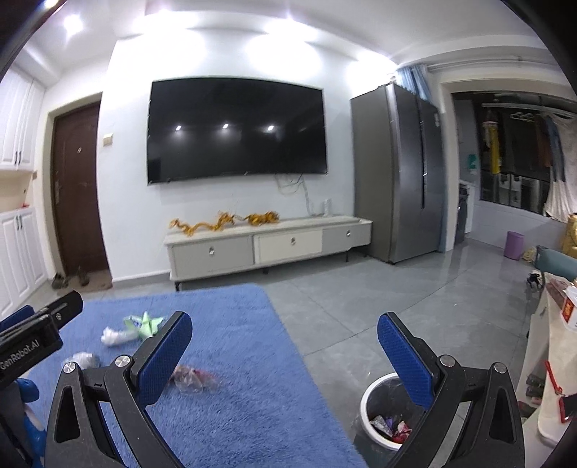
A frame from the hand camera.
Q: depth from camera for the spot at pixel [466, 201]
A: about 242.4 centimeters
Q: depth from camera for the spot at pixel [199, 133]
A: about 142.1 centimeters
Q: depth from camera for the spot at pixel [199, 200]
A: about 162.4 centimeters
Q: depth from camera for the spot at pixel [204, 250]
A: about 147.3 centimeters
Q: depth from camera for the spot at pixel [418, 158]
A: about 170.1 centimeters
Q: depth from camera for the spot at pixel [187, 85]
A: about 125.3 centimeters
